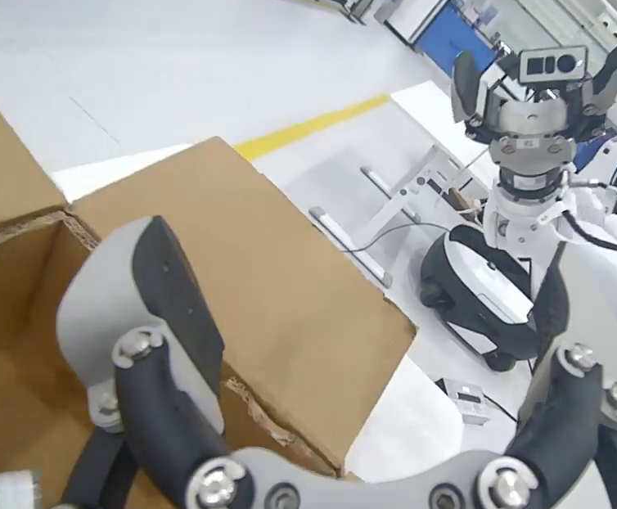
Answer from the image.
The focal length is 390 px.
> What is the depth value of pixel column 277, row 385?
Approximately 25.2 centimetres
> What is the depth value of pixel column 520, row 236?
Approximately 40.6 centimetres
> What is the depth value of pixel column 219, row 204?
Approximately 29.5 centimetres
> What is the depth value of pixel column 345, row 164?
Approximately 236.2 centimetres
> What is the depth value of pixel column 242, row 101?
Approximately 215.7 centimetres
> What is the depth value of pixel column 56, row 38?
Approximately 159.0 centimetres
